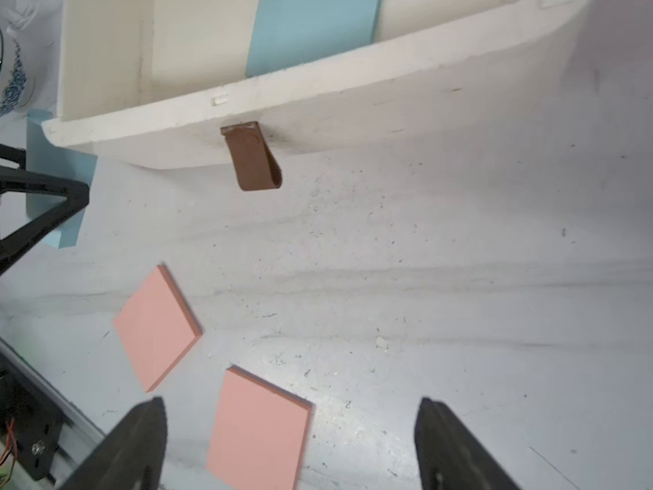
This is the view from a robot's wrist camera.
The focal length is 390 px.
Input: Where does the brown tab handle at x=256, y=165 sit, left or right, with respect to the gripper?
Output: left
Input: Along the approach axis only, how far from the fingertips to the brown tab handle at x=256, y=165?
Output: approximately 11 centimeters
